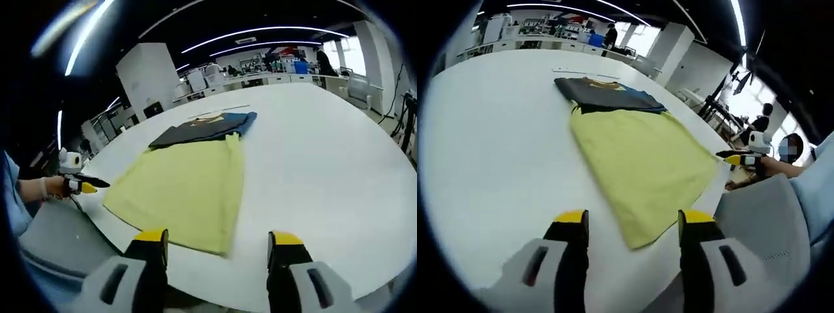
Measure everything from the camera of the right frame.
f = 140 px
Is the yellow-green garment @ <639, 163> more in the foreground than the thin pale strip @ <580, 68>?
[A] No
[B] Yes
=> B
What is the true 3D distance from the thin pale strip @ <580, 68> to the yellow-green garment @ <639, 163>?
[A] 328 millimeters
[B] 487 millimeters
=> B
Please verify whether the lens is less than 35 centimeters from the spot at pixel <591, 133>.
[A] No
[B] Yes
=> B
